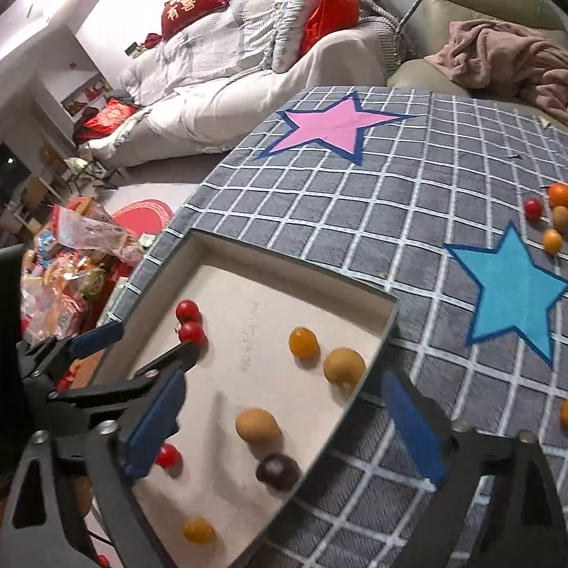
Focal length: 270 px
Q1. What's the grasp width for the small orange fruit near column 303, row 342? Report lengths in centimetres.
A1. 1.9 cm.

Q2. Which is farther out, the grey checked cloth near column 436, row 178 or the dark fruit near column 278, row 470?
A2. The grey checked cloth.

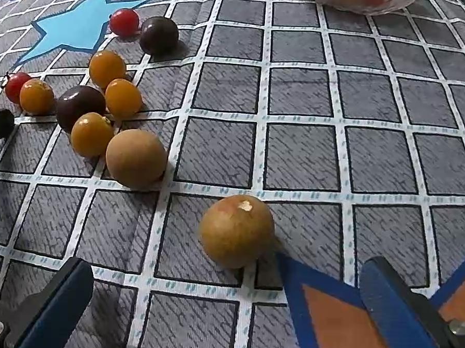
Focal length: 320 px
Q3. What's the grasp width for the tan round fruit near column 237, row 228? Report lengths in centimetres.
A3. 2.7 cm.

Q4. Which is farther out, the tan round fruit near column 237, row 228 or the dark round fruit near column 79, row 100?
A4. The dark round fruit.

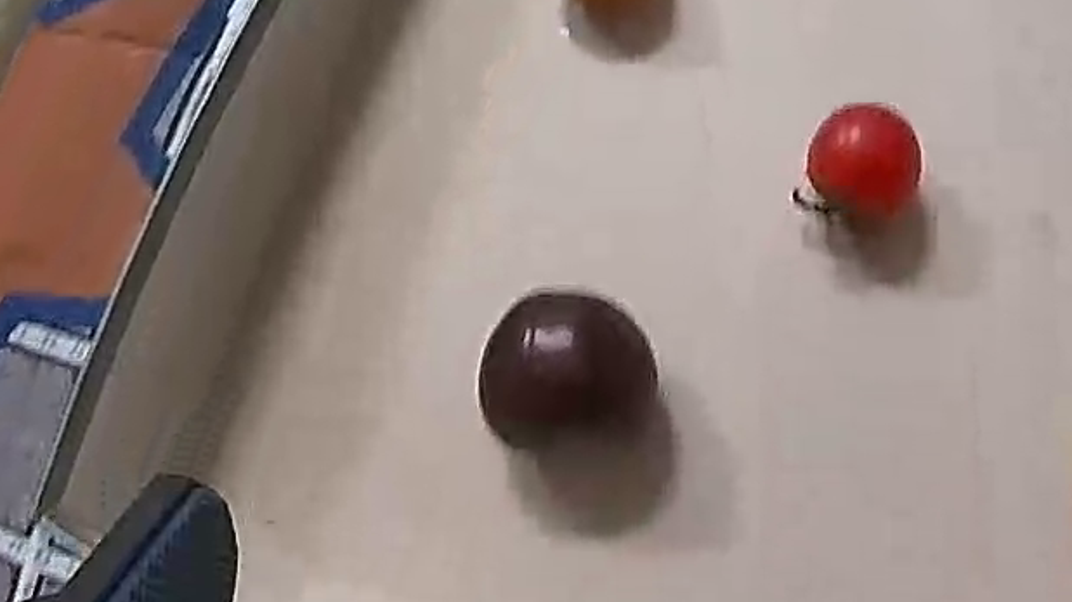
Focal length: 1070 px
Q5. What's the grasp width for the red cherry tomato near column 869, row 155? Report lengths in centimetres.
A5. 2.0 cm.

